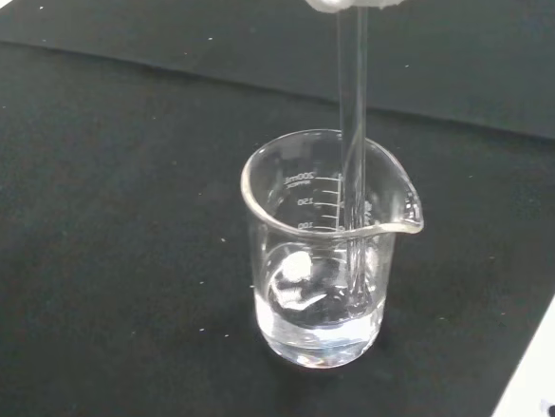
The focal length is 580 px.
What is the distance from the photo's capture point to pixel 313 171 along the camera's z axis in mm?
273

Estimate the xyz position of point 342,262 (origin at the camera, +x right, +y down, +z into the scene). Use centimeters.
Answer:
(2.8, 2.4, 25.5)

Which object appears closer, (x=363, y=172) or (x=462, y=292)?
(x=363, y=172)

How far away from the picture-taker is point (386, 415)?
0.265 metres

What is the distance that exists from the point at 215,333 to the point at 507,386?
14.1cm

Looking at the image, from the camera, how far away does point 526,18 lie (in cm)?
52.0

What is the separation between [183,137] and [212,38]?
140 millimetres

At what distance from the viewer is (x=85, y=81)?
0.468 meters

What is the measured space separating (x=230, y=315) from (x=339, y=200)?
0.084 metres

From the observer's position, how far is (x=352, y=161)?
0.265 meters

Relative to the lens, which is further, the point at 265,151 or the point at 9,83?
the point at 9,83

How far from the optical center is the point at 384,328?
0.298 meters

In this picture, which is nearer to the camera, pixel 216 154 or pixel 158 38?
pixel 216 154

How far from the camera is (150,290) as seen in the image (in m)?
0.318

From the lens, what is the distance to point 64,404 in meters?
0.273

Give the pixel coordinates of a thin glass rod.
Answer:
(351, 138)

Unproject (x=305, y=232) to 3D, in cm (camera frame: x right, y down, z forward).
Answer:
(1.0, 0.9, 21.5)

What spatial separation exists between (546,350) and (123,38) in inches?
16.37

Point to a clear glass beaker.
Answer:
(330, 253)
